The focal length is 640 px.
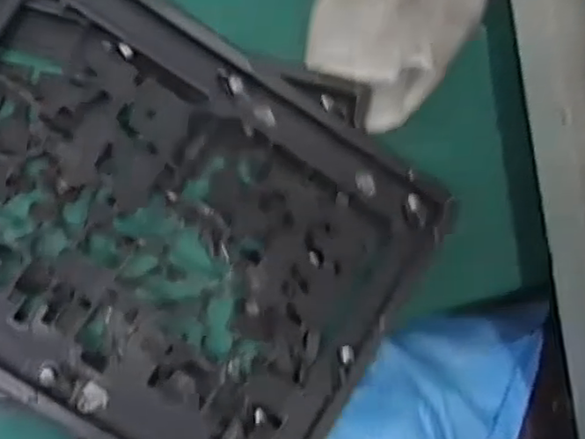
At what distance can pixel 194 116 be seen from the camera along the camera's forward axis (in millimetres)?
423

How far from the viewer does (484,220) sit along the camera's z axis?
0.501 m

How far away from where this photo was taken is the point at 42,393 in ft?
1.209

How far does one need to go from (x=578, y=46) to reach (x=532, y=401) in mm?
258

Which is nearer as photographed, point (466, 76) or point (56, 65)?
point (56, 65)

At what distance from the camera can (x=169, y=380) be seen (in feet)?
1.310

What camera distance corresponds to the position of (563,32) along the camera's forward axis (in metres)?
0.449

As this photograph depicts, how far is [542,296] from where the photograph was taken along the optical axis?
0.491 meters

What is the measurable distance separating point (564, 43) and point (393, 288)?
0.652 feet

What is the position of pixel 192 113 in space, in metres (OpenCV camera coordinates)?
(-0.067, -0.070, 0.423)

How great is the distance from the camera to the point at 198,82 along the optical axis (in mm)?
419

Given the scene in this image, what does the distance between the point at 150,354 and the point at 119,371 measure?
2.3cm

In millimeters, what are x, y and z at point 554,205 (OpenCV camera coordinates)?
(182, -9, 467)

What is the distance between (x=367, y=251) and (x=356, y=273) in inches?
0.64

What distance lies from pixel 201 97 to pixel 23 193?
0.439 feet

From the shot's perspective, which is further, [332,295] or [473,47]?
[473,47]

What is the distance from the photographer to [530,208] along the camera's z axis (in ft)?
1.584

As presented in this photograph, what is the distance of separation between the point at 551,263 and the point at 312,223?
17.7 centimetres

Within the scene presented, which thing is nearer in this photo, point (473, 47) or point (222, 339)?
point (222, 339)

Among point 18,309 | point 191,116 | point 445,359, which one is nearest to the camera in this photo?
point 18,309

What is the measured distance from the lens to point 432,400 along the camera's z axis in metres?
0.466

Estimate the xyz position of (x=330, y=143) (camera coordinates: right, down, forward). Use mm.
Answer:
(25, -52, 450)

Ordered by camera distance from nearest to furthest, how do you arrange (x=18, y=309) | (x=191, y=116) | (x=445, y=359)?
(x=18, y=309)
(x=191, y=116)
(x=445, y=359)
